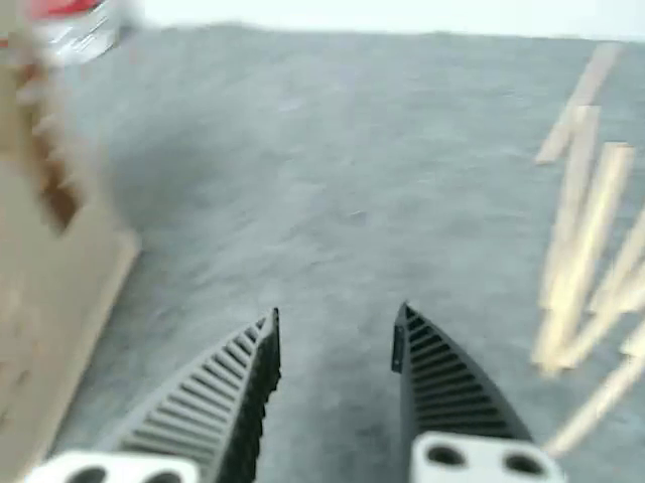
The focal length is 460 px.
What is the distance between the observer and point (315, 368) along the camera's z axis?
199 mm

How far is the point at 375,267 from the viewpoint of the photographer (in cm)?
23.3

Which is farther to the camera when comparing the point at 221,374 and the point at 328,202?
the point at 328,202

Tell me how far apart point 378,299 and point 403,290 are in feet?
0.047

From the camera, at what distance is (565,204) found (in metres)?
0.265

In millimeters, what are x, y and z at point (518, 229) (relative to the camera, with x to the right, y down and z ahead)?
(115, -4, 255)

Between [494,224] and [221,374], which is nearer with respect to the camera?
[221,374]

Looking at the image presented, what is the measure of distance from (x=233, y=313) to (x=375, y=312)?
0.221ft

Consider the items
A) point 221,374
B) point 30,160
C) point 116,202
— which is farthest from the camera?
point 116,202

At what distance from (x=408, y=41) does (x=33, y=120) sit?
282 millimetres

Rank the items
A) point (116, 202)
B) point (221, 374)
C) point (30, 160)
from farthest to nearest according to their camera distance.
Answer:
1. point (116, 202)
2. point (30, 160)
3. point (221, 374)

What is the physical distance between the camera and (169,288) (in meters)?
0.223

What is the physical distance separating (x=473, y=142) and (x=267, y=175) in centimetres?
13.6

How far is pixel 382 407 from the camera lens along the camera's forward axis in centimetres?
19.3

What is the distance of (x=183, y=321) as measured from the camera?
213 millimetres

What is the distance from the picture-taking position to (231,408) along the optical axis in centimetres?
8.9

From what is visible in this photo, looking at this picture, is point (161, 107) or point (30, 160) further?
point (161, 107)

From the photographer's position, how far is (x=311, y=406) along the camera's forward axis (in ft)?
0.623

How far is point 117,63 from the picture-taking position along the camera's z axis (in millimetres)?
321

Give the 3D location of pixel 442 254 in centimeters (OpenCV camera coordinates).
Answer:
(6.9, 0.9, 24.3)

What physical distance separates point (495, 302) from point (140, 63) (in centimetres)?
27.8

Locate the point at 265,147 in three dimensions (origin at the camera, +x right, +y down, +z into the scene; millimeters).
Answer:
(-29, -56, 284)

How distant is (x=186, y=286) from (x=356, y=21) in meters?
0.291
